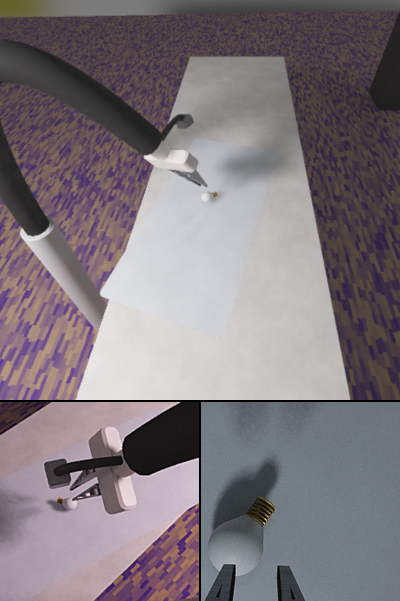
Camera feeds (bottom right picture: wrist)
depth at the bulb at (241, 539)	20.9 centimetres
camera range to point (373, 425)	28.6 centimetres
true distance the bulb at (241, 539) to point (326, 453)	9.3 centimetres
